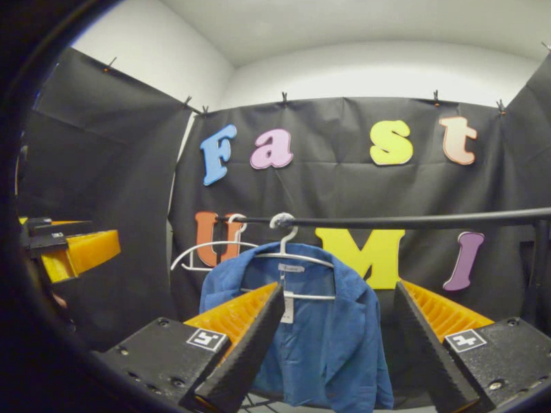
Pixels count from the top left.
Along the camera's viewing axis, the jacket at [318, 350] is 14.9 in out.
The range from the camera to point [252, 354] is 3.4 in.
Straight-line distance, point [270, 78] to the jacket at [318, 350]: 102.3 in.
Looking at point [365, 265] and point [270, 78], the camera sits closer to point [365, 265].
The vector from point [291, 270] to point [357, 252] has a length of 18.0 in.
